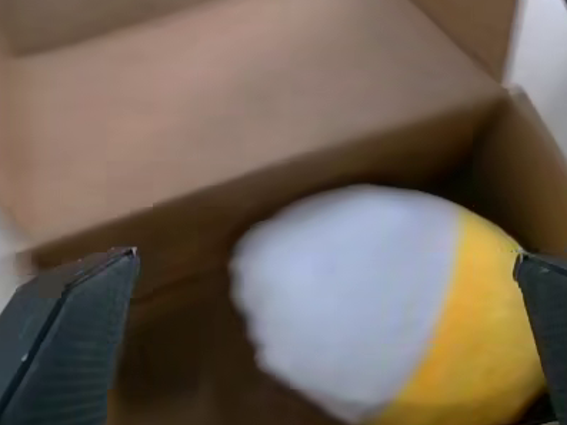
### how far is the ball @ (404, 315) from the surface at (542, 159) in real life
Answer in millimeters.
about 71 millimeters

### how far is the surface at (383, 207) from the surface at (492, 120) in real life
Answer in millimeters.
about 56 millimeters

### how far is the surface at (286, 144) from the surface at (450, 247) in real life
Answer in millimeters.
about 60 millimeters

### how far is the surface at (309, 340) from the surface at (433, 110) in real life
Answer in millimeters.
about 84 millimeters

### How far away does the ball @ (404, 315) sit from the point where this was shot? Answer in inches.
about 5.6 inches

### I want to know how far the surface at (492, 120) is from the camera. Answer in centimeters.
about 18.4 centimeters

